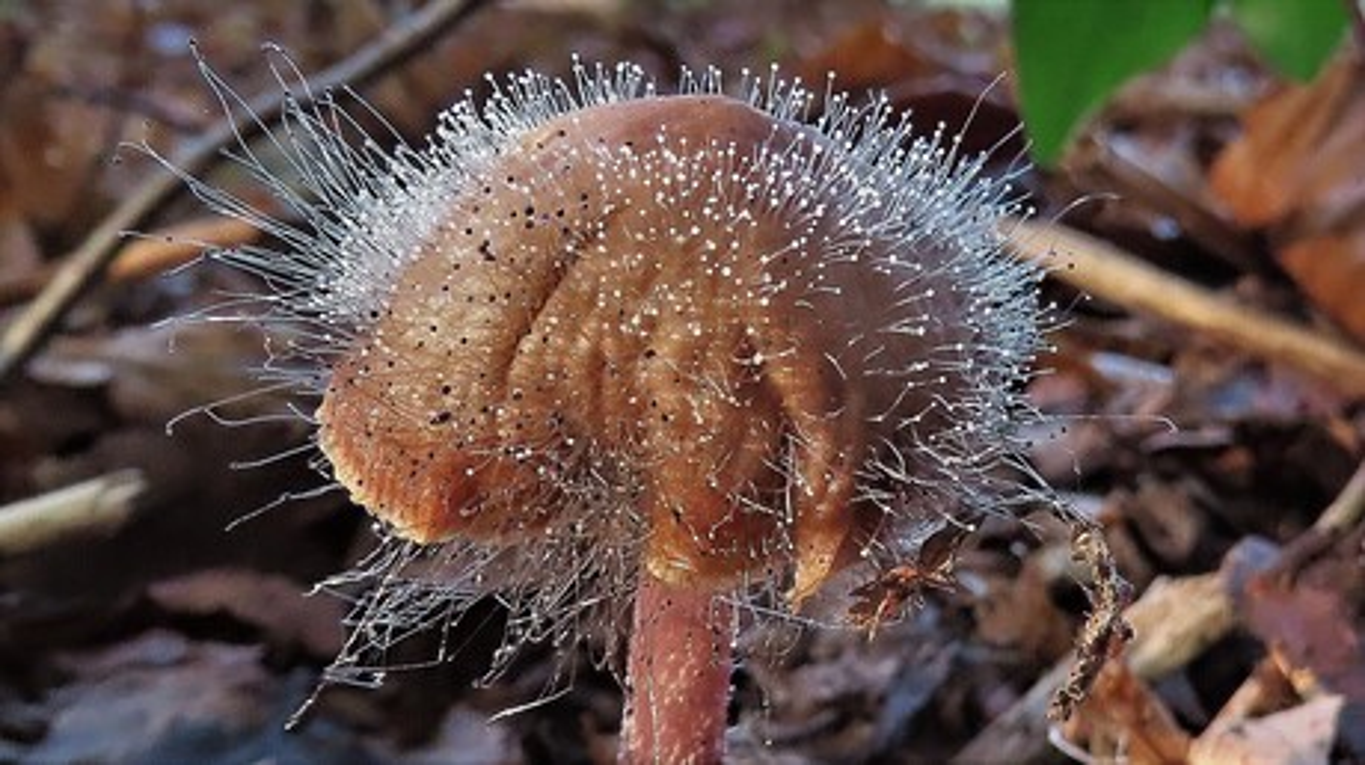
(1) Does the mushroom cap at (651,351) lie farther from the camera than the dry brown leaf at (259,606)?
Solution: nope
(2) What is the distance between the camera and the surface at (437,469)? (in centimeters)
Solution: 15.7
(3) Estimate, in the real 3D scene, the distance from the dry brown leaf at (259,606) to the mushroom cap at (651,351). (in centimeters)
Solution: 7.1
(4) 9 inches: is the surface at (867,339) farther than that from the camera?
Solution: nope
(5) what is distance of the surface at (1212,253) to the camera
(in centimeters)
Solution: 27.8
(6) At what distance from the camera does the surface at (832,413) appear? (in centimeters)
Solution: 15.3
